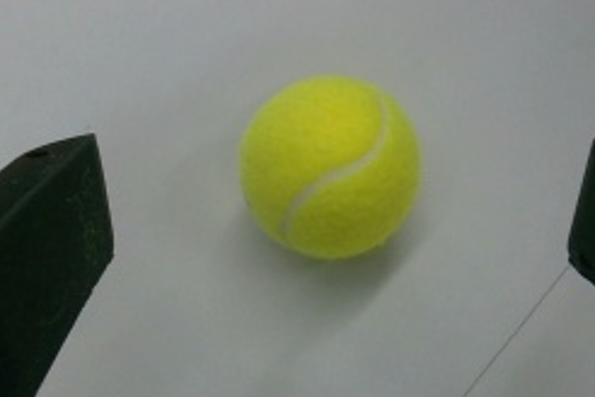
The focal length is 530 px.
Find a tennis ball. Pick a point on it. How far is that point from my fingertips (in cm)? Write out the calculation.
Where the fingertips would meet: pixel (330, 183), depth ≈ 10.8 cm
Tennis ball: pixel (330, 156), depth ≈ 16.5 cm
Ahead = object depth − fingertip depth = 16.5 − 10.8 = 5.7 cm
Right of the fingertips ≈ 0.2 cm
Down from the fingertips ≈ -1.1 cm
Total distance = √(ahead² + right² + down²) = √(5.7² + 0.2² + (-1.1)²) = 5.8 cm
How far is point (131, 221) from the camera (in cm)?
21.9
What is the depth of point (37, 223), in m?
0.07
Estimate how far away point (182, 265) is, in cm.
21.0
